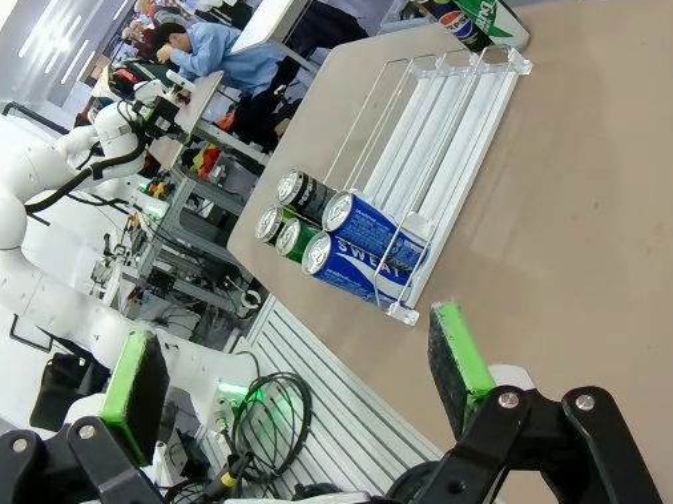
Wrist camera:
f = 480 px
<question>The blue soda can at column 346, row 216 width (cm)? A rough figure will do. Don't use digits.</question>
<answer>five centimetres</answer>
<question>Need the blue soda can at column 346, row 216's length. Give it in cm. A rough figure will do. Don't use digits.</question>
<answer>thirteen centimetres</answer>
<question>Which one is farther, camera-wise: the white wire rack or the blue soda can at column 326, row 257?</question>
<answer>the white wire rack</answer>
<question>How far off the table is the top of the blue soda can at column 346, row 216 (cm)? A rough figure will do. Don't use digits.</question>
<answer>fifteen centimetres</answer>
